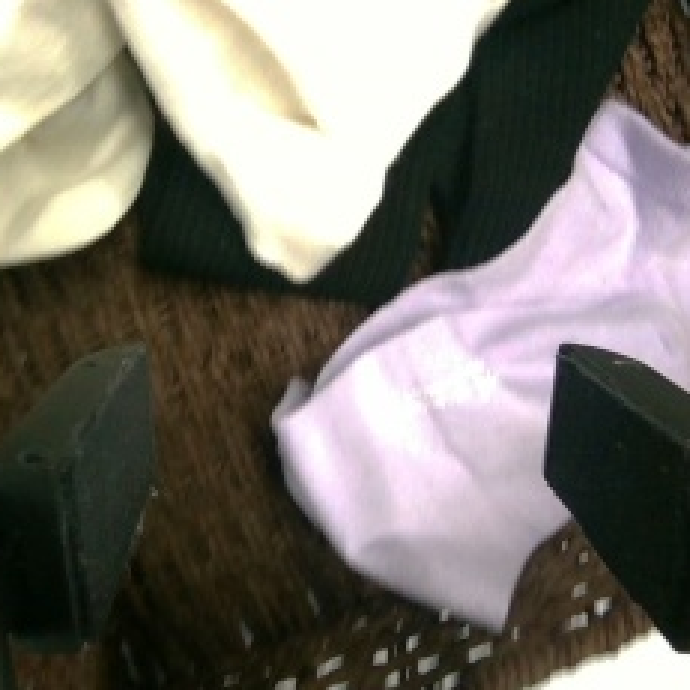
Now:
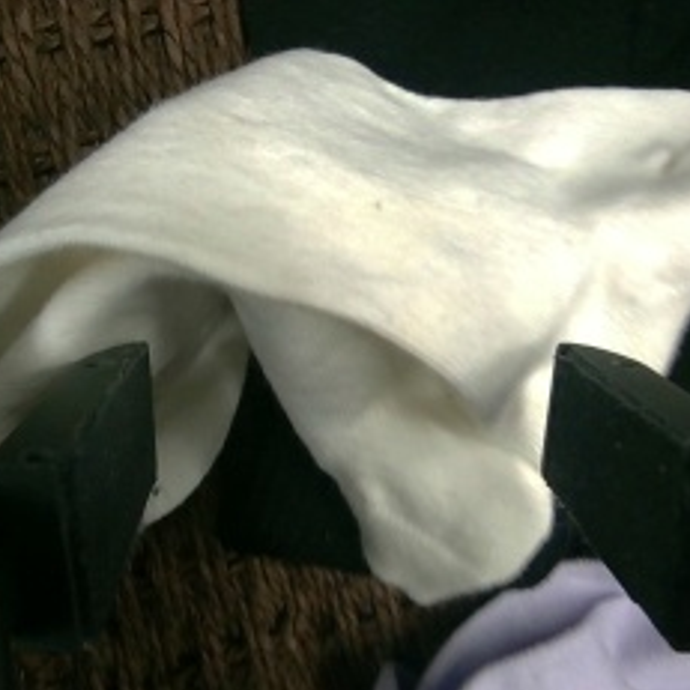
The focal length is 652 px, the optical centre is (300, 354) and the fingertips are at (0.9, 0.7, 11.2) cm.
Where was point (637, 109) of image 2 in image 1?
out of view
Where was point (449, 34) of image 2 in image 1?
out of view
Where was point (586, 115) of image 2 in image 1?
out of view
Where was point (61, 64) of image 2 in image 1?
out of view
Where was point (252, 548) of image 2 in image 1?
[167, 269]
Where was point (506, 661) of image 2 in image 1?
[379, 345]
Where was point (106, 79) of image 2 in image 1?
out of view
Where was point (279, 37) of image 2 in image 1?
out of view
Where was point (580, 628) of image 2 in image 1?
[435, 317]
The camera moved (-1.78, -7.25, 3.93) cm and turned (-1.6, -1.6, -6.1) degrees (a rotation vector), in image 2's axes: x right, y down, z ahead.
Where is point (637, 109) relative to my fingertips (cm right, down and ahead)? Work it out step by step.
Match in image 1: out of view, so can't triangulate
Depth by eye ≈ 12.9 cm
Right of the camera = (x - centre x) * depth / focal length = (637 - 300) * 12.9 / 652 = 6.7 cm
Down from the camera = (y - centre y) * depth / focal length = (109 - 354) * 12.9 / 652 = -4.8 cm
From the fingertips = (right, down, depth) - fingertips = (6.7, -4.8, 12.9) - (0.9, 0.7, 11.2) = (5.8, -5.5, 1.7) cm
Between the fingers? no
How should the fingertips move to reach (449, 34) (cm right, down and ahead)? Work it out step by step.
Match in image 1: out of view, so can't triangulate
Depth by eye ≈ 13.7 cm
Right of the camera = (x - centre x) * depth / focal length = (449 - 300) * 13.7 / 652 = 3.1 cm
Down from the camera = (y - centre y) * depth / focal length = (34 - 354) * 13.7 / 652 = -6.7 cm
From the fingertips = (right, down, depth) - fingertips = (3.1, -6.7, 13.7) - (0.9, 0.7, 11.2) = (2.2, -7.4, 2.5) cm
Between the fingers? no
